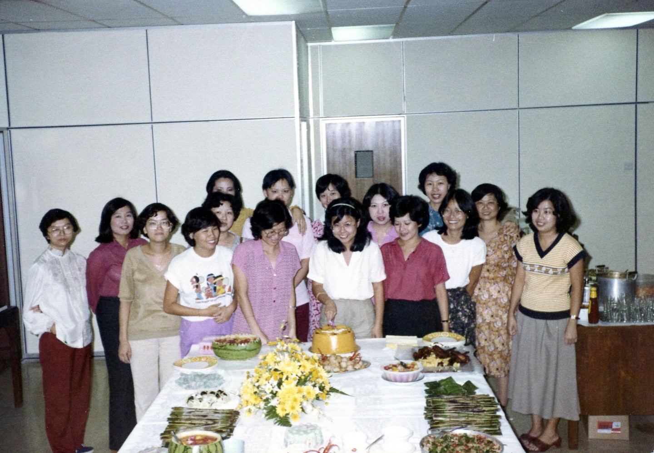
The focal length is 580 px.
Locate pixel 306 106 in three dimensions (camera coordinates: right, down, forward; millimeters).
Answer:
(-223, -1323, 6395)

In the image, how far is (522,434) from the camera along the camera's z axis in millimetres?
3723

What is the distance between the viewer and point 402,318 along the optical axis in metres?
3.44

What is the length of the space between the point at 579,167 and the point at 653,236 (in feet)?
3.75

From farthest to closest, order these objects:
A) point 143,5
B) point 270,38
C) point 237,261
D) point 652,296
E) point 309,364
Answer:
point 270,38
point 143,5
point 652,296
point 237,261
point 309,364

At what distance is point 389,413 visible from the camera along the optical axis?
2182 mm

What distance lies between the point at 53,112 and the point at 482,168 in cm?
457

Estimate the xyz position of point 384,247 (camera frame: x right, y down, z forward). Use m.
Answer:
(0.35, 0.13, 3.56)

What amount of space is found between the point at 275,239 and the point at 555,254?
1.63 m

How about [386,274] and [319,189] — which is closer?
[386,274]

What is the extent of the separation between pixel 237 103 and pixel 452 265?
303 cm

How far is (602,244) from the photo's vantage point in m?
6.57

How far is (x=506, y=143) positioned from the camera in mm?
6520

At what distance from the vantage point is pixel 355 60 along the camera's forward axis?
259 inches

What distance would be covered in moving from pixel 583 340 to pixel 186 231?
247cm

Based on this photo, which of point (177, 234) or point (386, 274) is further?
point (177, 234)

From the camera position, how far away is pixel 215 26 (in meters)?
5.59

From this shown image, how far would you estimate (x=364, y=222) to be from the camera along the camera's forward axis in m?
3.39

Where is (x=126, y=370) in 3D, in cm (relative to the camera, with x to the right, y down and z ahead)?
(-120, 86, 347)

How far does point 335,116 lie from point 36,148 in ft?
10.4

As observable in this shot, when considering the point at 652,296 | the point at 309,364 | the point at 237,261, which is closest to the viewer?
the point at 309,364

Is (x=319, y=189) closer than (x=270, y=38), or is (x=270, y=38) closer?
(x=319, y=189)

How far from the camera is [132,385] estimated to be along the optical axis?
354cm
